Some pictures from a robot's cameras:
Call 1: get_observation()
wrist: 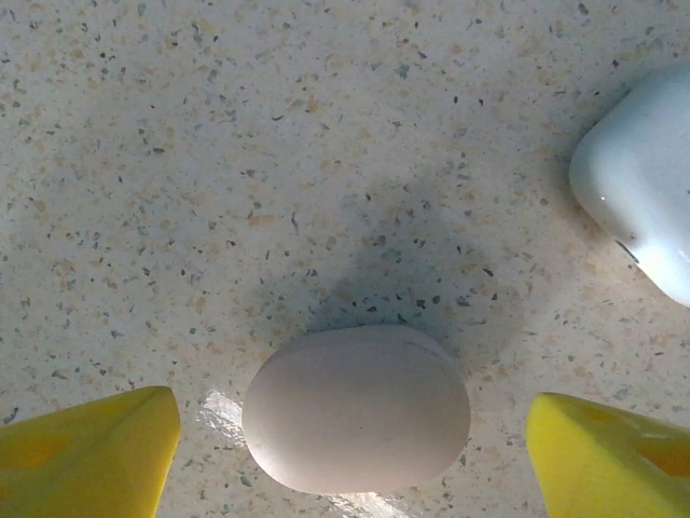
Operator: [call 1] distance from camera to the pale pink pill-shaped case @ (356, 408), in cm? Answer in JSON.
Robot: {"result_cm": 10.6}
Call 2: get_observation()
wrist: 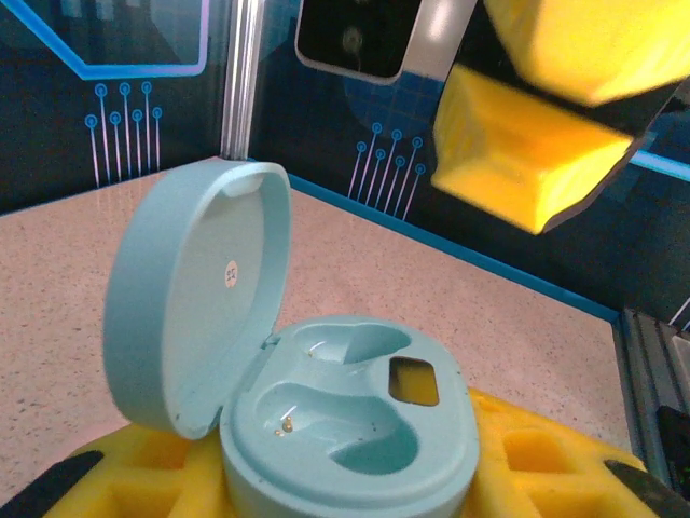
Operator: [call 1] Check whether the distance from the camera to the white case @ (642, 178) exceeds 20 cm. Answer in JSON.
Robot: {"result": false}
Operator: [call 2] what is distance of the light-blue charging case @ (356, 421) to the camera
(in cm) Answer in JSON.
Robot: {"result_cm": 6.6}
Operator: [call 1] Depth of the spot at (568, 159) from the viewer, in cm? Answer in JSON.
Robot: {"result_cm": 11.8}
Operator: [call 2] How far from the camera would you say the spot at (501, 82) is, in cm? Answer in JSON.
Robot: {"result_cm": 13.1}
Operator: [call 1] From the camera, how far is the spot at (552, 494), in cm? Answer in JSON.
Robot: {"result_cm": 8.4}
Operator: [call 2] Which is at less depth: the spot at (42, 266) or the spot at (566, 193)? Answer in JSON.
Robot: {"result": "spot at (566, 193)"}
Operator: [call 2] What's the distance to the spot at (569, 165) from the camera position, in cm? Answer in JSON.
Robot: {"result_cm": 8.8}
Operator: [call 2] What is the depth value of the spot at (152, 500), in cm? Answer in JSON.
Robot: {"result_cm": 5.4}
